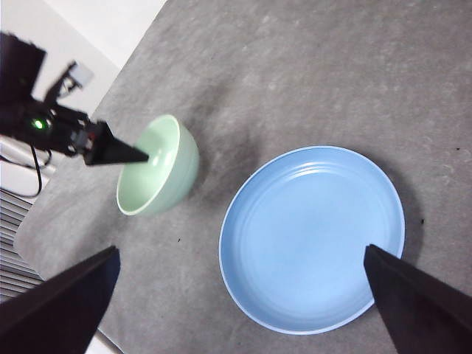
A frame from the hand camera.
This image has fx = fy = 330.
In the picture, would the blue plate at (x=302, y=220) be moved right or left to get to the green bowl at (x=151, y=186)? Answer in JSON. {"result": "left"}
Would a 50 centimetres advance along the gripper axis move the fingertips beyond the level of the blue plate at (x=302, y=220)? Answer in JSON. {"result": true}
